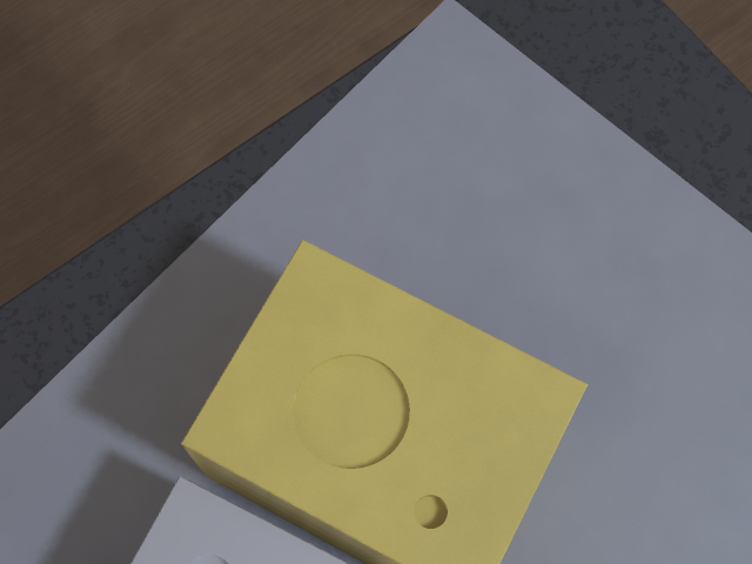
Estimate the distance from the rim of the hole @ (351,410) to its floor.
3 mm.
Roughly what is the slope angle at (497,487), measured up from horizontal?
0°.
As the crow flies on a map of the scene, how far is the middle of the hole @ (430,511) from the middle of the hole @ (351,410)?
47 mm.
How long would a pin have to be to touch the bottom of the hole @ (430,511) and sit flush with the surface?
5 mm.
